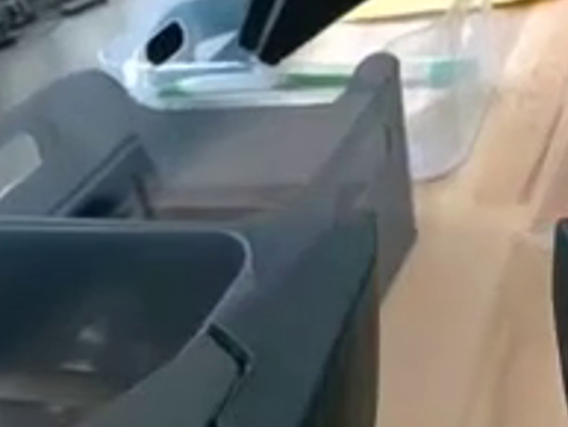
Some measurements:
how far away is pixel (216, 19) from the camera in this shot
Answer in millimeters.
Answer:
550 mm.
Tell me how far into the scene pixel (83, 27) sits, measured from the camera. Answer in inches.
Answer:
169.4 in.
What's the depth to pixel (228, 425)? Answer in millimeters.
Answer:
64 mm.
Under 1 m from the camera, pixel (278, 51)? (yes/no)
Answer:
Yes.
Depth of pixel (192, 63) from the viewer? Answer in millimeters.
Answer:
532 mm.
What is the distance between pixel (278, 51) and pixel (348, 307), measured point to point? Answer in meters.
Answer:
0.425 m.
